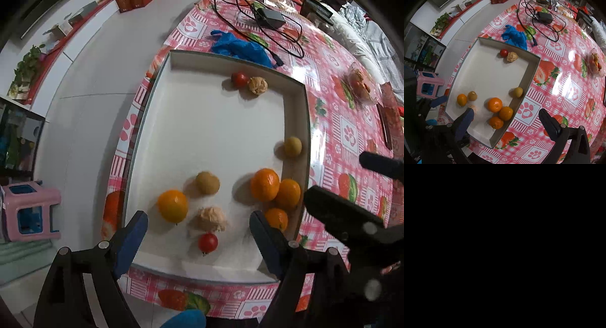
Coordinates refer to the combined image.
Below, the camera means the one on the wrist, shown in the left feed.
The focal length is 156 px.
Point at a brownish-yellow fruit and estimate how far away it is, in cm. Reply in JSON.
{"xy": [207, 183], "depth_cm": 16.6}
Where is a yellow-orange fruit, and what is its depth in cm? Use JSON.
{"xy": [173, 207], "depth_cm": 15.8}
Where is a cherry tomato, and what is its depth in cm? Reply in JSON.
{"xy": [240, 79], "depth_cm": 18.2}
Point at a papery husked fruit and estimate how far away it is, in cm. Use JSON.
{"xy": [257, 85], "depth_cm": 17.8}
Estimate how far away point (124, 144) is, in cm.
17.5
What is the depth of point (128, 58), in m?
0.647
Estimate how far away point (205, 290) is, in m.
0.183
